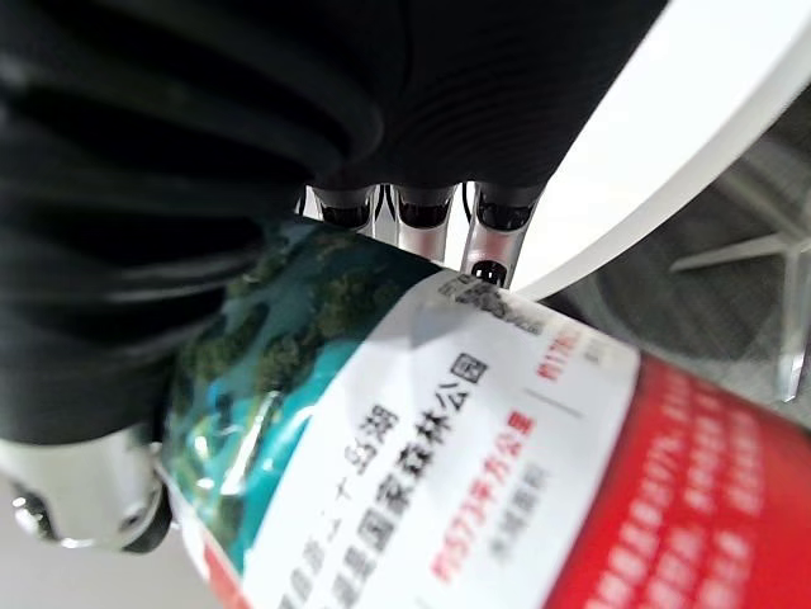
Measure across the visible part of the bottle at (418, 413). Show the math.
Real size ≈ 11.1 cm
Edge pixels: (167, 413), (772, 413)
Apparent size = 772 - 167 = 605 px
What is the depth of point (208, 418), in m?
0.071
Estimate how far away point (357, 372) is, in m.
0.068
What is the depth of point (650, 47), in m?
0.215
